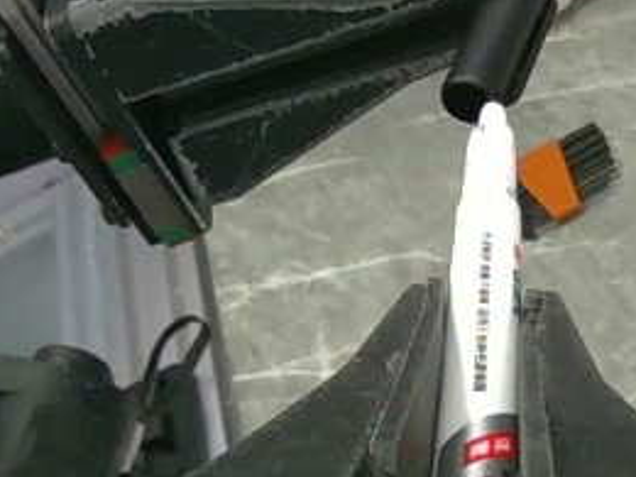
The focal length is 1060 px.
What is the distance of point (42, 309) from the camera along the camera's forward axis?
0.687 metres

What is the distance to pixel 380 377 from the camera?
4.40 inches

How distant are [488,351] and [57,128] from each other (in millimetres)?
122

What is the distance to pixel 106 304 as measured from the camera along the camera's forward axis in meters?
0.660

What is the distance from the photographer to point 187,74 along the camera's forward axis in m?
0.213

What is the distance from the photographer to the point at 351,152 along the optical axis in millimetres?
642

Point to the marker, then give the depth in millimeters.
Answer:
(485, 214), 152 millimeters

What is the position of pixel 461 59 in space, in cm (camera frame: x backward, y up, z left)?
(-19.2, 3.3, -2.6)

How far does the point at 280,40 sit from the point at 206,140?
29mm

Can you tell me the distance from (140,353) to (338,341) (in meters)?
0.122

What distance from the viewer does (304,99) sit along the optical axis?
0.723 feet

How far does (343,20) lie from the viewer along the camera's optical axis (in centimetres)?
20.6

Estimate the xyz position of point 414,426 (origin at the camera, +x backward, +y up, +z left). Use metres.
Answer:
(-0.104, -0.018, -0.010)

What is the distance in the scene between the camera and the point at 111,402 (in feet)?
1.483

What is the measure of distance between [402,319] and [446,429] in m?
0.020
